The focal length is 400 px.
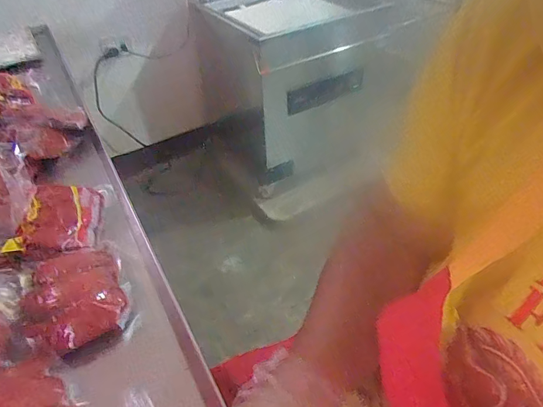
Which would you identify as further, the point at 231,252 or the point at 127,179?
the point at 127,179

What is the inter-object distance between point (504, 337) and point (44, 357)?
0.389m

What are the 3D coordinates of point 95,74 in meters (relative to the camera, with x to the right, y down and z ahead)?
(-0.658, -0.484, 1.508)

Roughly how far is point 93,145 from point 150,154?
1.080m

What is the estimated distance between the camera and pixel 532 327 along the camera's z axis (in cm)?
24.4

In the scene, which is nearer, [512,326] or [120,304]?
[512,326]

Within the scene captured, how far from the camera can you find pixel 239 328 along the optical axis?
1244mm

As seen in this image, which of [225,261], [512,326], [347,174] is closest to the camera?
[512,326]

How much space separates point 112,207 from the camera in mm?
557

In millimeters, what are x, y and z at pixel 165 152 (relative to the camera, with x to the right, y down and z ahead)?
(-472, -228, 1796)

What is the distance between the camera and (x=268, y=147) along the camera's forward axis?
144.7 cm

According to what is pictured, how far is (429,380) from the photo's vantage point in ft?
0.985

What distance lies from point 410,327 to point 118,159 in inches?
61.48

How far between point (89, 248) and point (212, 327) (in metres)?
0.806

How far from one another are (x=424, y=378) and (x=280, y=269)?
1.203 metres

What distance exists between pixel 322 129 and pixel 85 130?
1.022m

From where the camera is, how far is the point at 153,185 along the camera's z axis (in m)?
1.781

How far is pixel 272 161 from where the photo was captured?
4.869 ft

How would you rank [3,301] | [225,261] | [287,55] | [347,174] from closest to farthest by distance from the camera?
[3,301], [287,55], [225,261], [347,174]

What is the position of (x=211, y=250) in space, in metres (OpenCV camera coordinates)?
(-0.217, 0.171, 1.463)

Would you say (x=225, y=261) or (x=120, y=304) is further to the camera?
(x=225, y=261)

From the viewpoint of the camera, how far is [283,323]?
128.1cm

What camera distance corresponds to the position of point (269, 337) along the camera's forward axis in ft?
4.098
